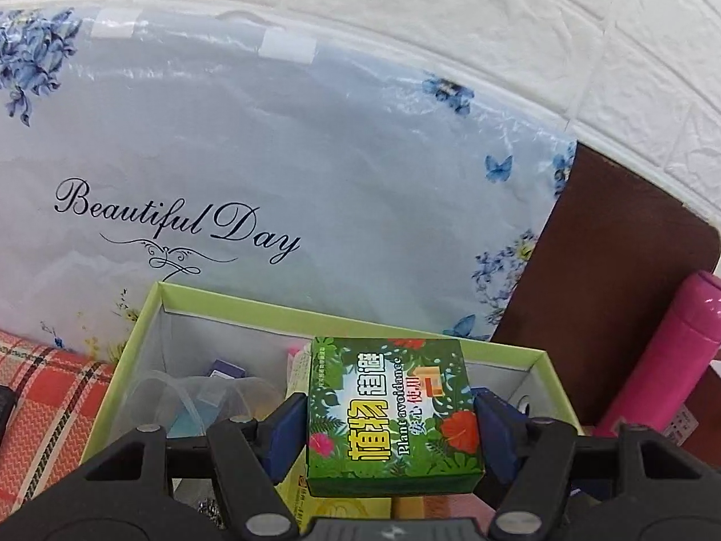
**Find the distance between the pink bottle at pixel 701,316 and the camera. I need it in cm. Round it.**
29 cm

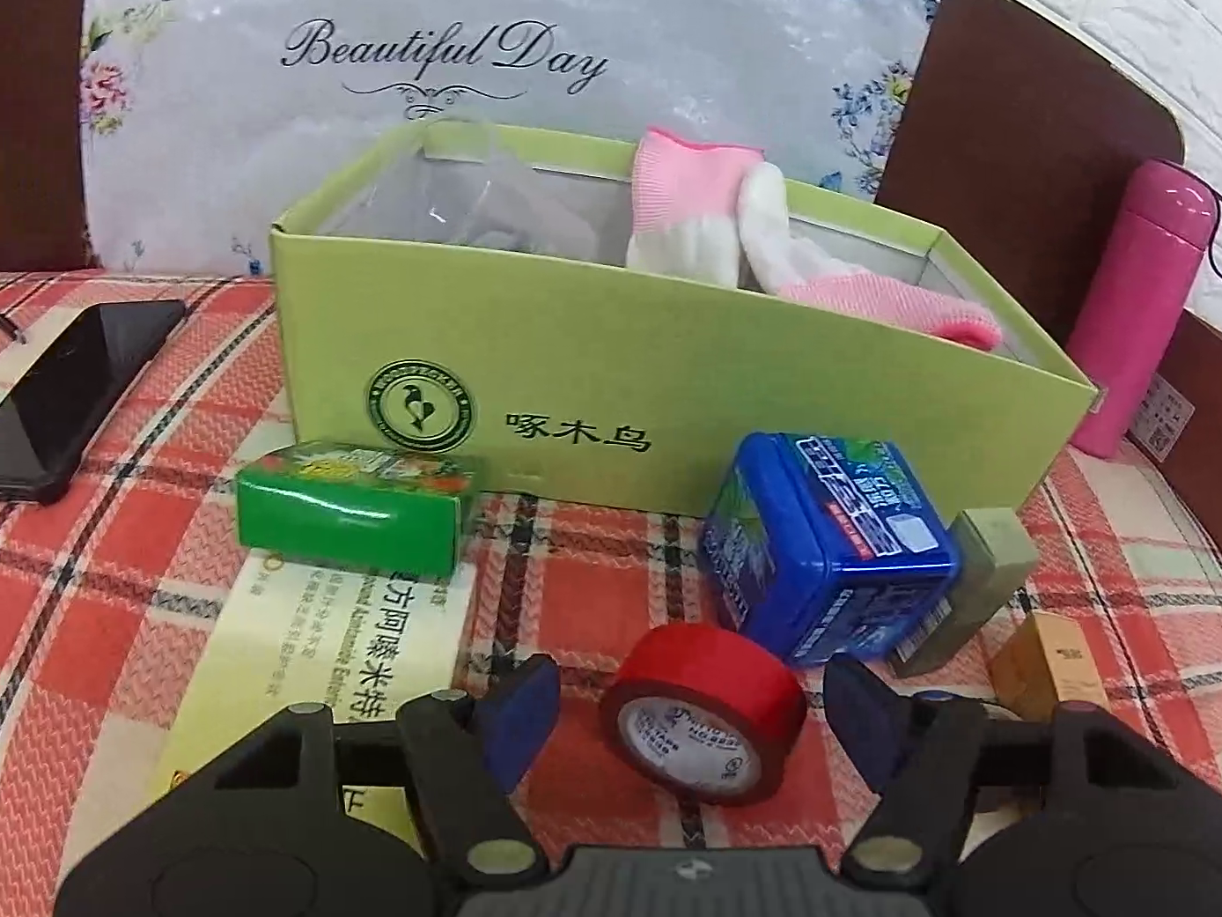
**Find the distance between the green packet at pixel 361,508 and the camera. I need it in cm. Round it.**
15 cm

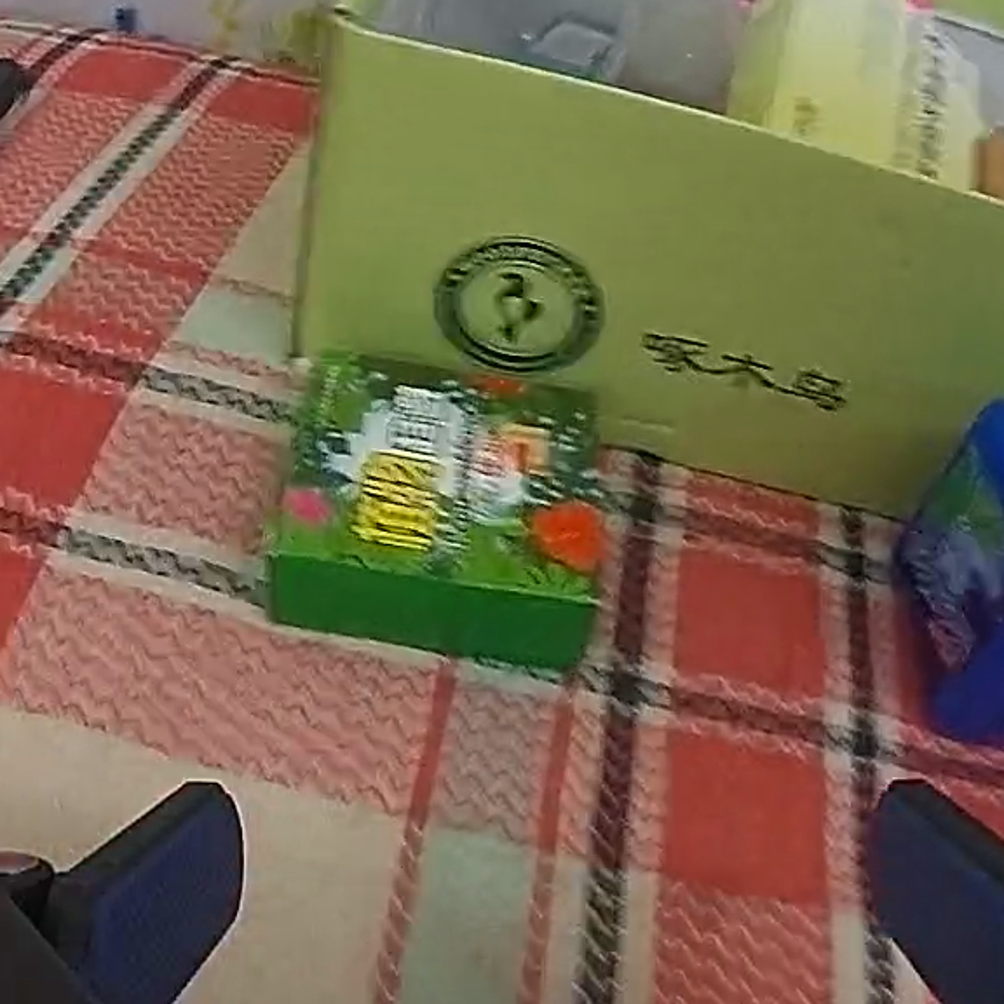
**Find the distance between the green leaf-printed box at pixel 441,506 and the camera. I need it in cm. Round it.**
24 cm

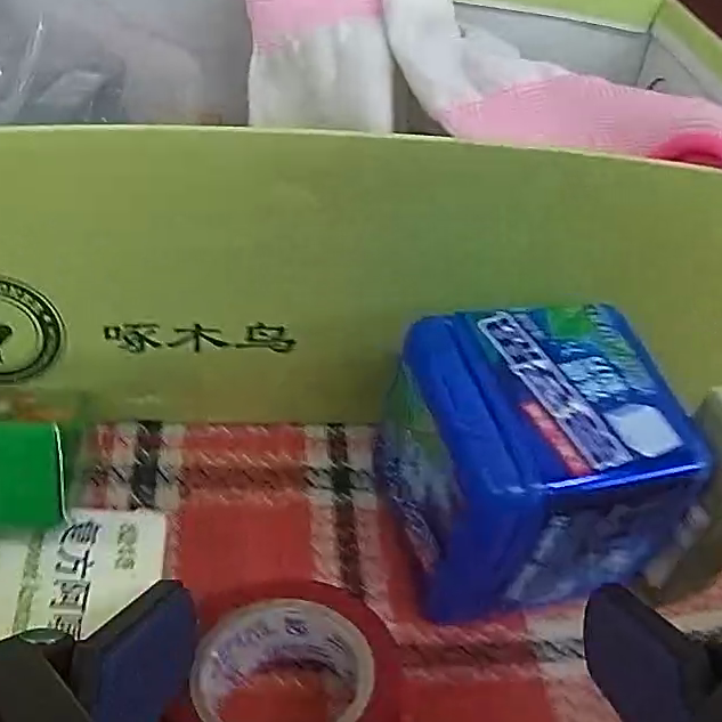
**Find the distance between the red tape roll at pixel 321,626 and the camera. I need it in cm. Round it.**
17 cm

